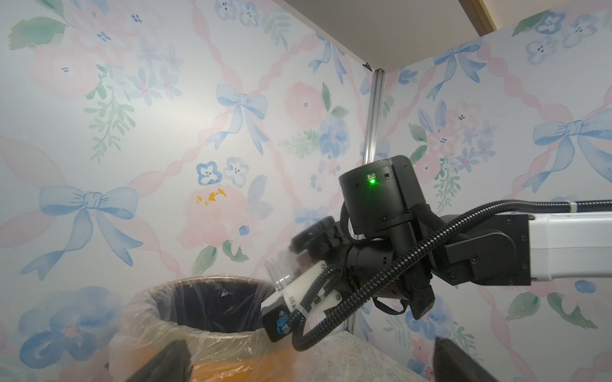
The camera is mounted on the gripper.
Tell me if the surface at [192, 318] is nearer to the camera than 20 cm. No
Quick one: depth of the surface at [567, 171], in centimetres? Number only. 57.2
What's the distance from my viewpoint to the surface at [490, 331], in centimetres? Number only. 63.8
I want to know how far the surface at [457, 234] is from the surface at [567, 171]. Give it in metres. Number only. 0.597
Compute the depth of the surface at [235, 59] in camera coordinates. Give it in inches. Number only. 27.1
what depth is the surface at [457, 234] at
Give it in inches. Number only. 8.5
